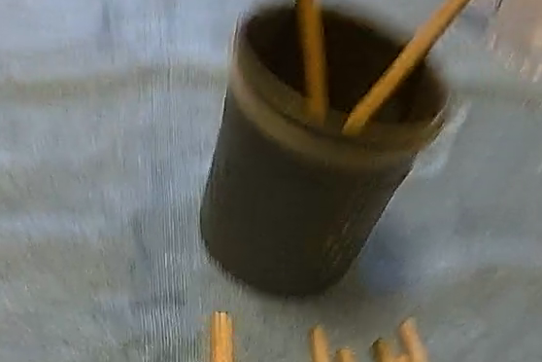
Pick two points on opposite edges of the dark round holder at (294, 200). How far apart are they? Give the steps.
True size ≈ 12.0 cm
Edges: (295, 295), (352, 12)
Size in the image = √((352 - 295)² + (295 - 12)²) = 289 px
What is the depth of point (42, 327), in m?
0.23
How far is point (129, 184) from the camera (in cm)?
28.4
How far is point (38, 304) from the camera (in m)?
0.23
